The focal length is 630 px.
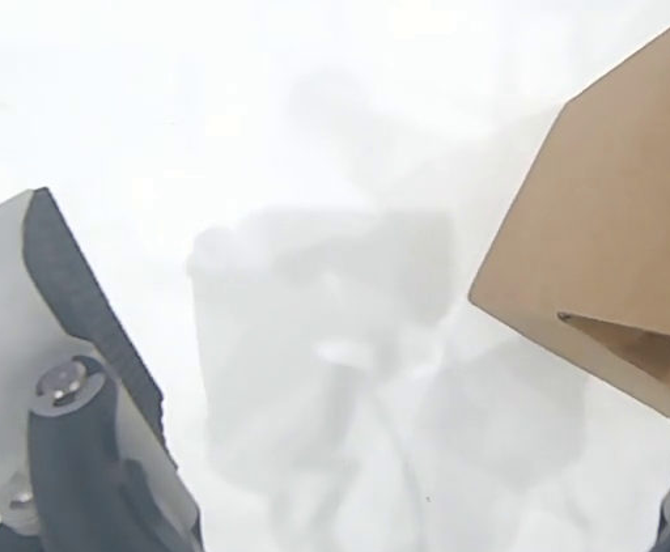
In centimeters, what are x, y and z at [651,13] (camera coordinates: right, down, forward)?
(11.4, -9.5, 20.6)

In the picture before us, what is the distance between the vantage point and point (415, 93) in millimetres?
205

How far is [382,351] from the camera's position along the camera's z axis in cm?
20.4

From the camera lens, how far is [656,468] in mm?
205

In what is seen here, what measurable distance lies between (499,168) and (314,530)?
5.11 inches

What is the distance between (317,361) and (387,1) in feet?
0.402

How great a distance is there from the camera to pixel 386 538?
0.204m

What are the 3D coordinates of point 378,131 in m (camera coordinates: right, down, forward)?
(0.014, -0.048, 0.205)

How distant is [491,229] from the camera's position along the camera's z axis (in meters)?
0.205

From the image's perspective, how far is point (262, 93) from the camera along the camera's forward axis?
0.205 metres

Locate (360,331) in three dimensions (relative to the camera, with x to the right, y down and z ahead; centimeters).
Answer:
(0.8, 1.8, 20.4)

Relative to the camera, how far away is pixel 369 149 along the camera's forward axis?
0.673ft

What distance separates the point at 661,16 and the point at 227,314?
0.185 m

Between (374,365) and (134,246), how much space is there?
84mm

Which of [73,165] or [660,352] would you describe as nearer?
[660,352]

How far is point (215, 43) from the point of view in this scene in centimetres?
20.5

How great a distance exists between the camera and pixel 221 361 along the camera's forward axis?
0.670 ft

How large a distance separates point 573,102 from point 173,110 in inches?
5.12

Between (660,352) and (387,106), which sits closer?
(660,352)

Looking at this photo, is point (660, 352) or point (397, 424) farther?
point (397, 424)

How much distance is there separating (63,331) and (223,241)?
11.8 cm
